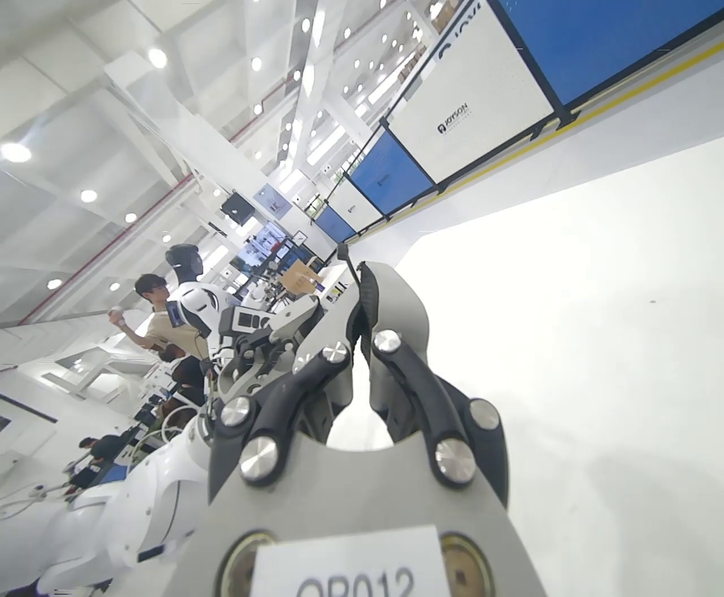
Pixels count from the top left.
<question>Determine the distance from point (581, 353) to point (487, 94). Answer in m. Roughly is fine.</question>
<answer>2.6 metres.</answer>
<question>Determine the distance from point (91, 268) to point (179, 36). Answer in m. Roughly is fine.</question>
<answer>4.2 metres.</answer>
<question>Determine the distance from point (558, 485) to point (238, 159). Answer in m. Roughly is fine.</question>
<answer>4.6 metres.</answer>
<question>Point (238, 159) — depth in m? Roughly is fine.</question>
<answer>3.8 metres.</answer>
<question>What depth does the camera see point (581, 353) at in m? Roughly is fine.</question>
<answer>0.2 metres.</answer>
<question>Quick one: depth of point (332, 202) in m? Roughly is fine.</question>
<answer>4.5 metres.</answer>
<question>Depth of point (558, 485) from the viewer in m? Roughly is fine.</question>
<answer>0.2 metres.</answer>
